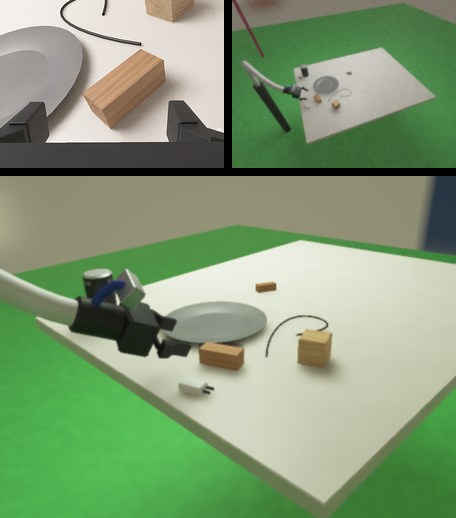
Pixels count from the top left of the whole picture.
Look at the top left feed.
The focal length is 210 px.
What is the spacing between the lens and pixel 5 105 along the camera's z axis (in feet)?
0.850

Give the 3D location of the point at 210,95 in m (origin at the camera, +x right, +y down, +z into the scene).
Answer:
(0.095, 0.011, 0.201)

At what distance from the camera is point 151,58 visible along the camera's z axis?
21.0 centimetres

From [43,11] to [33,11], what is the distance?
29 millimetres

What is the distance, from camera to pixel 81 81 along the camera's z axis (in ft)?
0.858

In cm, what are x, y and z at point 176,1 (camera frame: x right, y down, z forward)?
(8.7, -11.2, 28.1)

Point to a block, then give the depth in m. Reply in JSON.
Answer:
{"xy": [125, 87], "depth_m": 0.192}

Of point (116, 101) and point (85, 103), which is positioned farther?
point (85, 103)

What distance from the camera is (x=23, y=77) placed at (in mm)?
288

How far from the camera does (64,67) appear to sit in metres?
0.270

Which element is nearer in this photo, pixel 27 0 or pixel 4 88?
pixel 4 88

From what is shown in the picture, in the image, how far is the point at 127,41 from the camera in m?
0.287

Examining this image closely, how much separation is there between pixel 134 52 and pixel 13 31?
0.227m

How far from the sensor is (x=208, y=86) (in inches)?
8.24

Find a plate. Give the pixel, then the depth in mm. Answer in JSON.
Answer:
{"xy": [21, 74], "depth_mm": 295}

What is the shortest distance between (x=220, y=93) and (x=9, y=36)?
33.4cm

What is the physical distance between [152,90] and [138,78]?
0.031 metres

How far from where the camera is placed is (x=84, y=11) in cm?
38.9

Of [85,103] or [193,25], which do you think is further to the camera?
[193,25]
